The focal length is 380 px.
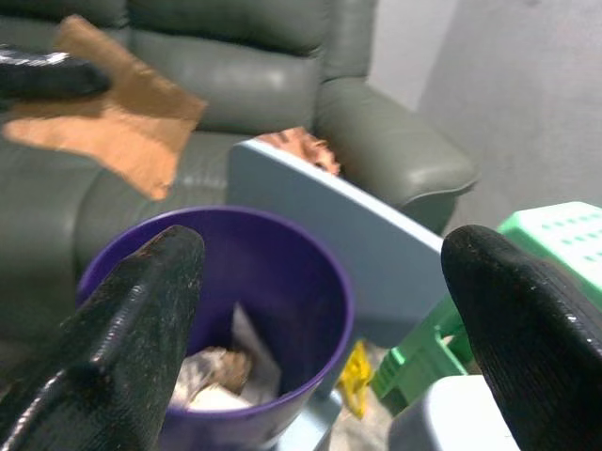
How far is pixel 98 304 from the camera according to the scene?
0.063 meters

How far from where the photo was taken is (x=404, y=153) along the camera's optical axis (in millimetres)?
837

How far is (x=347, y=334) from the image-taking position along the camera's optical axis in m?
0.372

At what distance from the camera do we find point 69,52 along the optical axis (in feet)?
0.816

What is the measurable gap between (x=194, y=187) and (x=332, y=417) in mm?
540

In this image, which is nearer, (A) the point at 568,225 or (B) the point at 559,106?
(A) the point at 568,225

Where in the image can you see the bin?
(310, 283)

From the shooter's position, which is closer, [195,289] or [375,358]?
[195,289]

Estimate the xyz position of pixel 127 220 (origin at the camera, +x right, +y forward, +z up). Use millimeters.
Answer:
(-316, 708, 0)

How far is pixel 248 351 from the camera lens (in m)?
0.612

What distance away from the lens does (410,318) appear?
50.5cm

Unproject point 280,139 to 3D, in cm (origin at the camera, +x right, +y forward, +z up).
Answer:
(-4.5, 97.7, 20.6)

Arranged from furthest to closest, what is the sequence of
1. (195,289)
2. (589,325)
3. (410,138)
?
(410,138), (195,289), (589,325)

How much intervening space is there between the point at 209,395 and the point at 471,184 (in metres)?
0.652

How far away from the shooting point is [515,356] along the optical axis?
7.1cm

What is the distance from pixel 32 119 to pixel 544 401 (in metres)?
0.291

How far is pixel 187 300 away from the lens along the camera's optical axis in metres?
0.086

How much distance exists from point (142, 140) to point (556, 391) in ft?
0.948
